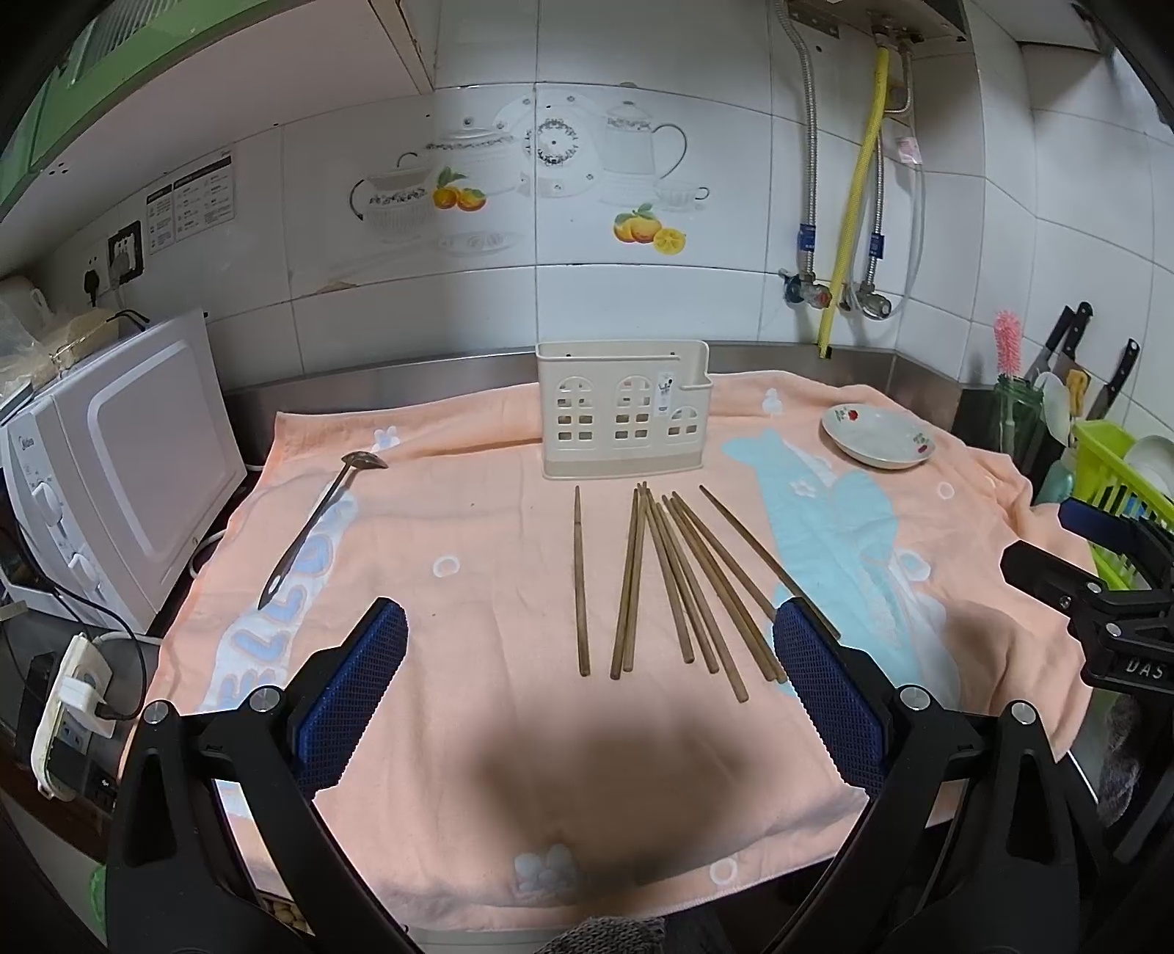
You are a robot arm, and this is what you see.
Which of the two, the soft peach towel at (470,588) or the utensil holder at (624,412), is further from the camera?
the utensil holder
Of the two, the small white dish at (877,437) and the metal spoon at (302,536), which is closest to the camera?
the metal spoon
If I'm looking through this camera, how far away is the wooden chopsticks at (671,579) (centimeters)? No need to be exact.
roughly 37 cm
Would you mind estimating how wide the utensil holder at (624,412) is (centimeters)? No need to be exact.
roughly 19 cm
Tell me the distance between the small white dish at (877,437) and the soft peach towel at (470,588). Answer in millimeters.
roughly 613 mm
